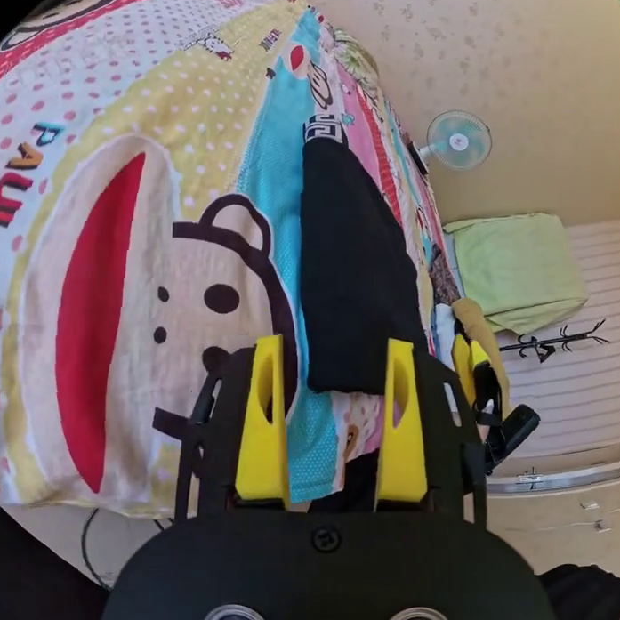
Operator: Say which is nearer to the lens: pixel x=169, y=161 or pixel x=318, y=327.
Robot: pixel x=169, y=161
Operator: I'd like the distance from the camera to pixel x=252, y=213. I need it in inches.
Robot: 7.2 inches
Operator: Compute the depth of pixel x=412, y=436 in camera coordinates. I need it in inches.
Robot: 2.7 inches
Operator: Checking: how far is pixel x=249, y=425 from my camera right now? I need it in inches.
Robot: 3.0 inches
Operator: Can you tell me which is farther away, pixel x=243, y=270 or pixel x=243, y=456?
Robot: pixel x=243, y=270
Operator: If you measured straight from pixel x=412, y=436 to pixel x=169, y=161 with a ruler, what would you get? I need it in inches.
Robot: 7.3 inches
Operator: What's the length of the vector from pixel x=318, y=327 to pixel x=252, y=213? I need it in inches.
Robot: 4.0 inches
